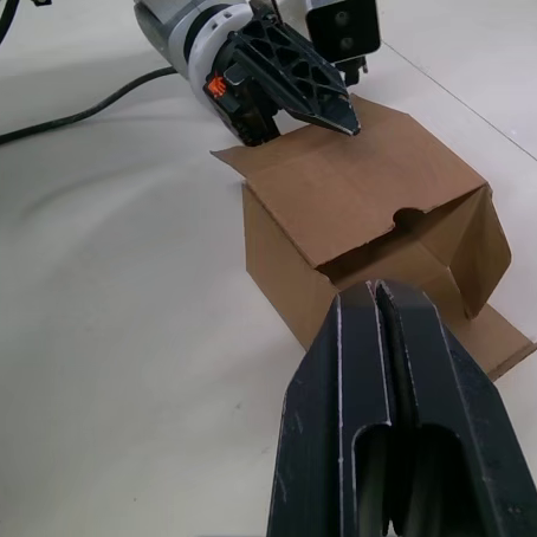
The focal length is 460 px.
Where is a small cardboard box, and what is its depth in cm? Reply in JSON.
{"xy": [380, 204], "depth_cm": 20.7}
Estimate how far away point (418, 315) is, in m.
0.07
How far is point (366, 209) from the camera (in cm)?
20.4
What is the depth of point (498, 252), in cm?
22.1
